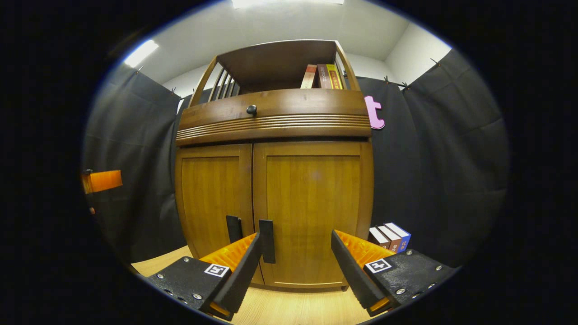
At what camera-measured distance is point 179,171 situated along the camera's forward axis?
0.338 meters

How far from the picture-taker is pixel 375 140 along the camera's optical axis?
0.801m

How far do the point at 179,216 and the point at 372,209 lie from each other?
548mm

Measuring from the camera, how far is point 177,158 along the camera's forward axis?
0.342 meters

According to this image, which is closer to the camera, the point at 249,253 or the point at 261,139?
the point at 249,253

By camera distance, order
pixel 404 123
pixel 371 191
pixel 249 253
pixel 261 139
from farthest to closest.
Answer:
1. pixel 404 123
2. pixel 261 139
3. pixel 371 191
4. pixel 249 253

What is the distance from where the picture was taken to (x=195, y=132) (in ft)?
1.109

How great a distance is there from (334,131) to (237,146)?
0.229m

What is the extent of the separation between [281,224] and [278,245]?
0.229 feet

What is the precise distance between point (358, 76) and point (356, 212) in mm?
1281

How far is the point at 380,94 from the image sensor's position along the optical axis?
0.827 meters

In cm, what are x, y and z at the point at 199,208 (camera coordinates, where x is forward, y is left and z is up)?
(33.2, 25.6, -13.6)

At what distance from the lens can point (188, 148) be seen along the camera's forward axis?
0.345 m

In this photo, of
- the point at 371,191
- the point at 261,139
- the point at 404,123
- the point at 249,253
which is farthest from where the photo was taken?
the point at 404,123

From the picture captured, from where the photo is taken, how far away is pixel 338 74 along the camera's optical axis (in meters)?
0.490

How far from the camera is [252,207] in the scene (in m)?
0.322

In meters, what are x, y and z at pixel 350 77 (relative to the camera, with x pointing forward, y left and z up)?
(0.358, -0.194, 0.326)

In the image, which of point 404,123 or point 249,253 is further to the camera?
point 404,123

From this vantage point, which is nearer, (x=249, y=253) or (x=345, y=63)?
(x=249, y=253)

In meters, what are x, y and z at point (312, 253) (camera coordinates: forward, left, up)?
(0.293, -0.054, -0.248)

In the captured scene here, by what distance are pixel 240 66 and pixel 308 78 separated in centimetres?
42.5

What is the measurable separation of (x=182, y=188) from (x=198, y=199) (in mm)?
73

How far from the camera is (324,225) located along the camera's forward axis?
29.5 cm
